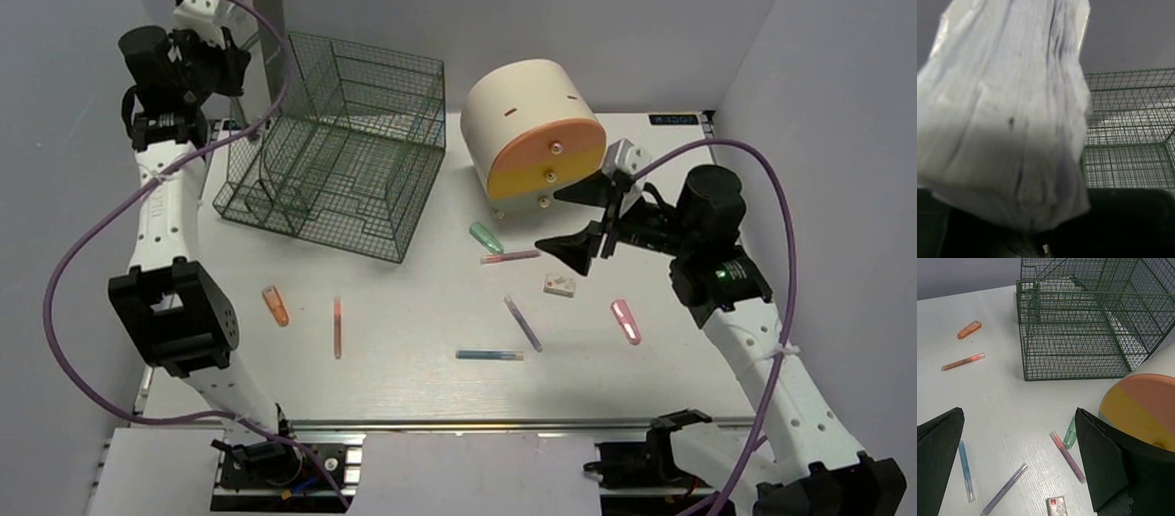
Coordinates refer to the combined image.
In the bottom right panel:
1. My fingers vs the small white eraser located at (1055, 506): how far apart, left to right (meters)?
Close to 0.057 meters right.
